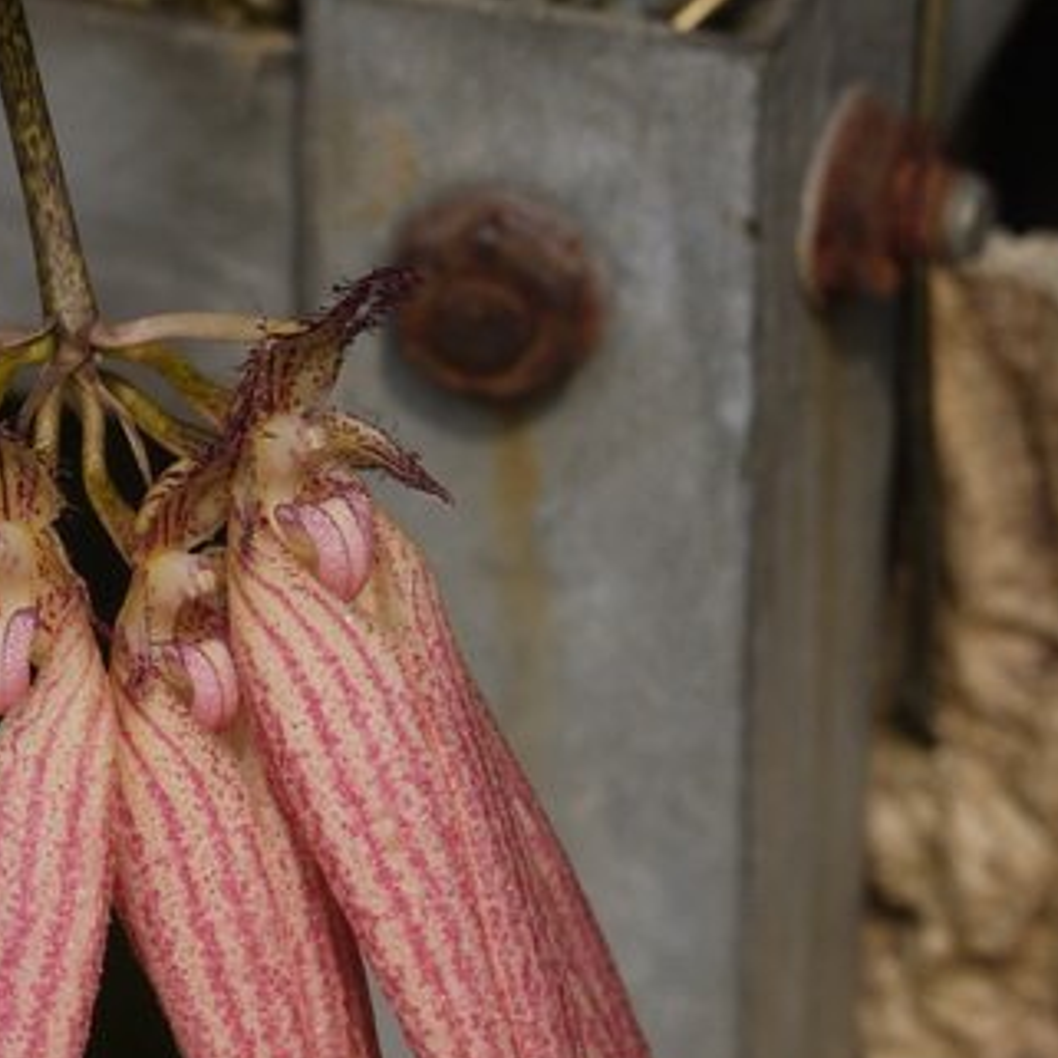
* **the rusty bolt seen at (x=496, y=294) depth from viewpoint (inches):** 24.2
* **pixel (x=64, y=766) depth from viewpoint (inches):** 19.9
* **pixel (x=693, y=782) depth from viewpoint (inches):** 25.3
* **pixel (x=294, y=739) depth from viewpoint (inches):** 19.9
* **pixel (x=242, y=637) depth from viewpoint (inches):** 20.0
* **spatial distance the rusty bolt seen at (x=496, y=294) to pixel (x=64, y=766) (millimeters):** 126
